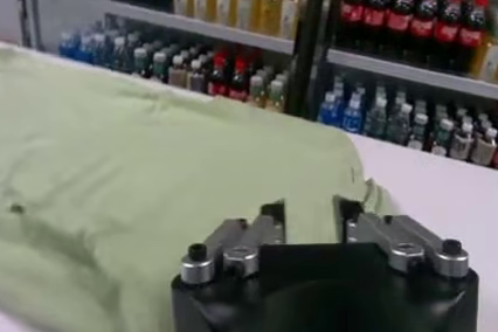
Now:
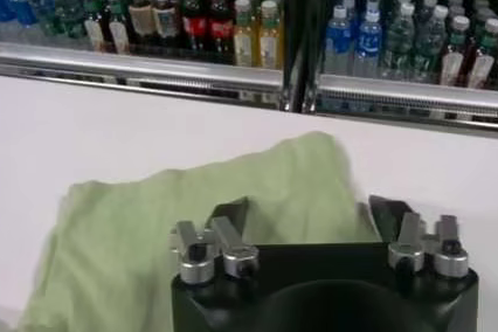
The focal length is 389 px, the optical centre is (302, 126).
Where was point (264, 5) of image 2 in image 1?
[273, 83]
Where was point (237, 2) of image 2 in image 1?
[253, 78]
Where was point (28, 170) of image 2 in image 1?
[139, 109]
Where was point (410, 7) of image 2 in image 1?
[384, 101]
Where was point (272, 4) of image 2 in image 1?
[280, 83]
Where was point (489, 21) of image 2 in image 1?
[443, 120]
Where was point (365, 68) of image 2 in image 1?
hidden
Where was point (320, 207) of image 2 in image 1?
[286, 145]
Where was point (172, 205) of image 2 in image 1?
[212, 132]
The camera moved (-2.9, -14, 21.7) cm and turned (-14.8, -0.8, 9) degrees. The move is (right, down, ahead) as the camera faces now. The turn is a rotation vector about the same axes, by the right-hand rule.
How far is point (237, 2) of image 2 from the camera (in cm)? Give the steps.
In image 1: (253, 78)
Lens distortion: small
Corrected for the turn = (253, 78) rotated by (14.8, 0.8, -9) degrees = (240, -21)
Shift in y = -21 - 2 = -23 px
Pixels from centre = -21 - 126 = -147 px
Depth = (focal length × move down - pixels from centre × move ahead) / shift = (389 × (-14) - (-147) × 21.7) / (-23) = (-5446 - (-3189.9)) / (-23) = -2256.1 / (-23) = 98.1 cm
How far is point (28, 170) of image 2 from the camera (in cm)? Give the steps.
In image 1: (139, 109)
Lens distortion: small
Corrected for the turn = (139, 109) rotated by (14.8, 0.8, -9) degrees = (131, 33)
Shift in y = 33 - 170 = -137 px
Pixels from centre = 33 - 126 = -93 px
Depth = (focal length × move down - pixels from centre × move ahead) / shift = (389 × (-14) - (-93) × 21.7) / (-137) = (-5446 - (-2018.1)) / (-137) = -3427.9 / (-137) = 25.0 cm
